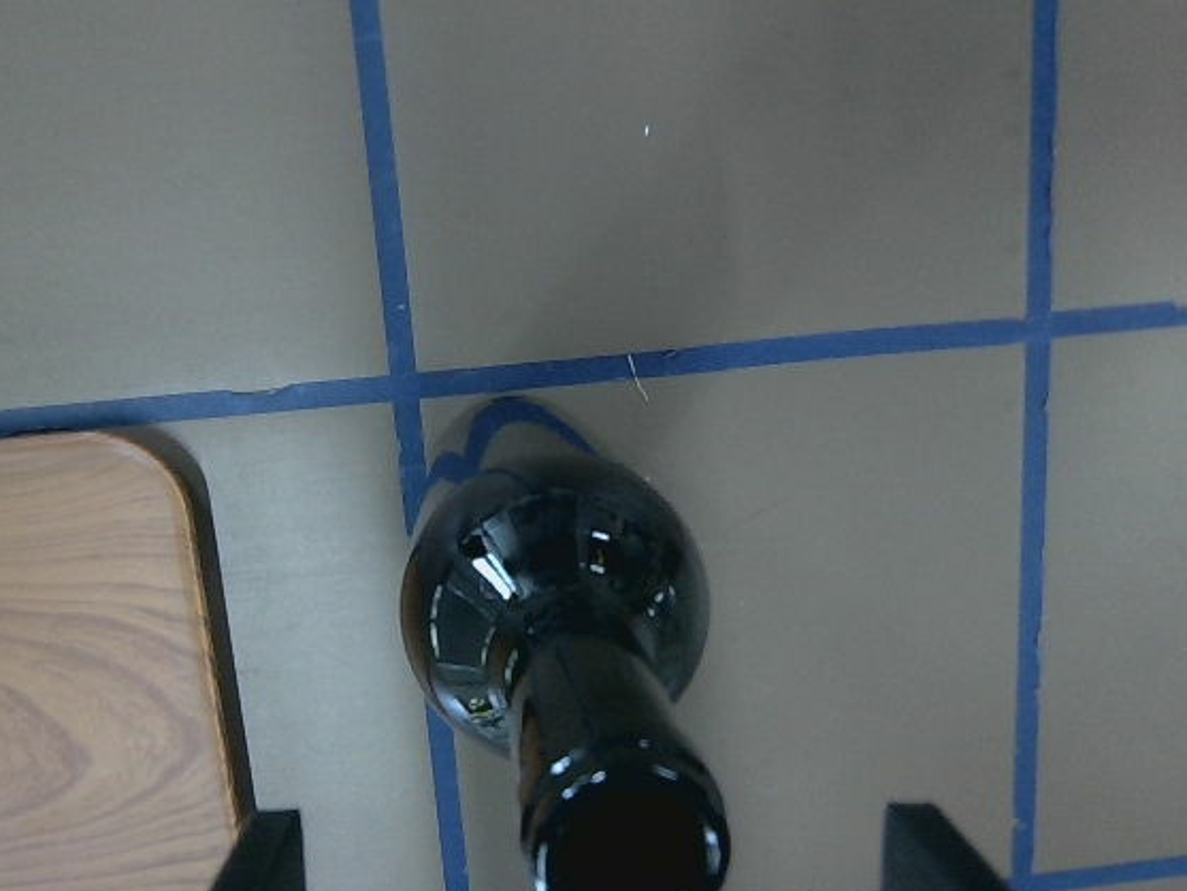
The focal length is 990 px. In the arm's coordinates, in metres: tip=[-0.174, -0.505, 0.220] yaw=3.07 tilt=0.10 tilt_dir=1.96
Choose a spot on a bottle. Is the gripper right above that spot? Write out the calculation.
Bottle: pixel (555, 593)
Going straight down, the gripper lands at: (587, 834)
Offset right in the picture ≈ -0.001 m
Offset up in the picture ≈ 0.026 m
Picture right, in the arm's axes = (cos(yaw), sin(yaw)) = (cos(3.07), sin(3.07)) = (-0.997, 0.072)
Picture up, in the arm's axes = (-sin(yaw), cos(yaw)) = (-0.072, -0.997)
Move = offset right × picture right + offset up × picture up = -0.001 × (-0.997, 0.072) + 0.026 × (-0.072, -0.997) = (-0.001, -0.026) m
New position = tip + move = (-0.174, -0.505) + (-0.001, -0.026) = (-0.175, -0.531) m
Length of the move = √((-0.001)² + (-0.026)²) = 0.026 m
Lined up (within 0.02 m)? 0.026 ≥ 0.02, so no
